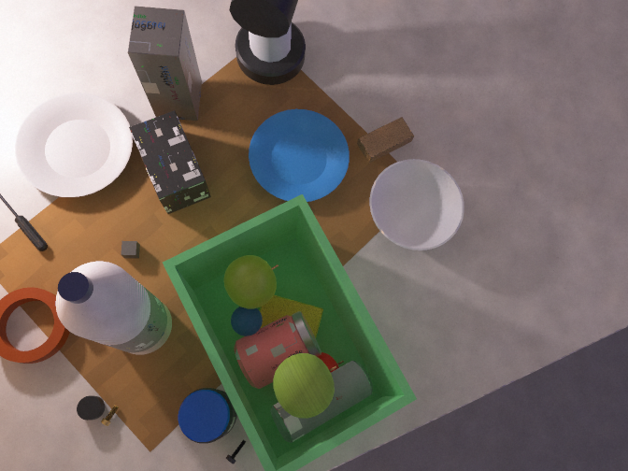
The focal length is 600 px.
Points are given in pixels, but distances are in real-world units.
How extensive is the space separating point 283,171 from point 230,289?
27.0 cm

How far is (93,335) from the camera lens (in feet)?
2.208

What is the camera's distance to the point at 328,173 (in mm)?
984

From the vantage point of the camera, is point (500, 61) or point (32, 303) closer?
point (32, 303)

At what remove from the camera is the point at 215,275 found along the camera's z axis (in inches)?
35.97

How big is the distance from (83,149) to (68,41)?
203mm

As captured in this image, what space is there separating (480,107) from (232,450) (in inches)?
27.24

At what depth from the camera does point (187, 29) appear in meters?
0.869

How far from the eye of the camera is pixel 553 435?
5.205 feet

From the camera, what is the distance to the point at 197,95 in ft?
3.245

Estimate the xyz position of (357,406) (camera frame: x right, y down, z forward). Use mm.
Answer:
(65, 253, 893)

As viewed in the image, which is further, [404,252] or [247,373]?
[404,252]

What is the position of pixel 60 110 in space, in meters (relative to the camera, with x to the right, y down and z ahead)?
(-0.407, -0.200, 0.984)

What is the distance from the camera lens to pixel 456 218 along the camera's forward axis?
0.948m

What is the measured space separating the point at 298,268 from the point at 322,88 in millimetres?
320

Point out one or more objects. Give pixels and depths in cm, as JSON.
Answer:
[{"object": "box", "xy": [385, 139], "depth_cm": 98.8}, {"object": "bowl", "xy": [417, 205], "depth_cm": 98.2}, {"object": "plate", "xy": [73, 145], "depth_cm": 97.8}]

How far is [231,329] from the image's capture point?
2.999 ft

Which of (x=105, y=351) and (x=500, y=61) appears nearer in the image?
(x=105, y=351)
